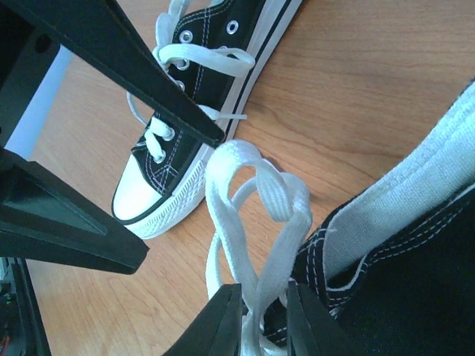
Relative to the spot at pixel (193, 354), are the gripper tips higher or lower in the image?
Higher
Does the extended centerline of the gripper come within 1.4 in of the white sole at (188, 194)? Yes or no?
No
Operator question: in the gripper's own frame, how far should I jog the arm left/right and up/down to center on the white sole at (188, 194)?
Left by 5.4 cm, down by 3.0 cm
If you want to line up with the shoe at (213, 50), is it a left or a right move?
Left
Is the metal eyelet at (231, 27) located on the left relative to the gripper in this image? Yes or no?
Yes
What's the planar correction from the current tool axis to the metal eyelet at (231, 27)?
Left by 2.3 cm, up by 7.6 cm
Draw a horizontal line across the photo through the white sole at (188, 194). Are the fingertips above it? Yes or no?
No
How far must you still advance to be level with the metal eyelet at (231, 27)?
16.3 cm
